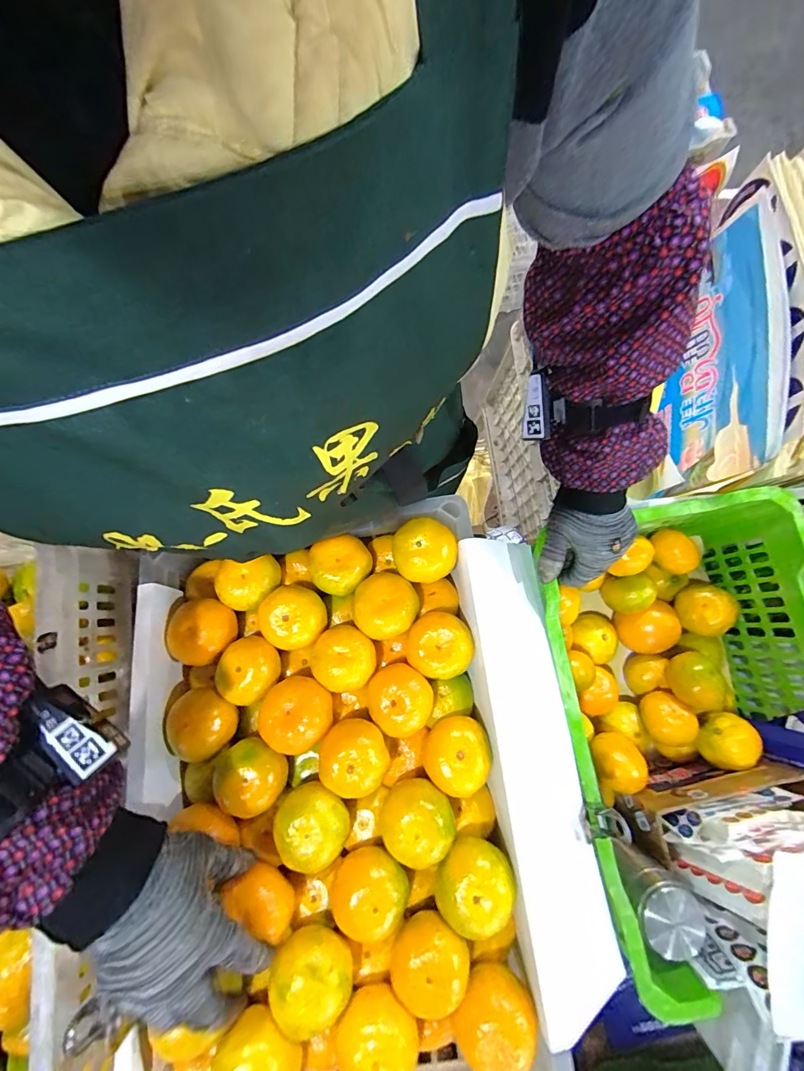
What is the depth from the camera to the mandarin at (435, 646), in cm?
43.7
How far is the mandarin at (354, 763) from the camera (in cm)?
40.4
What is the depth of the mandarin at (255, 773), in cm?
40.4
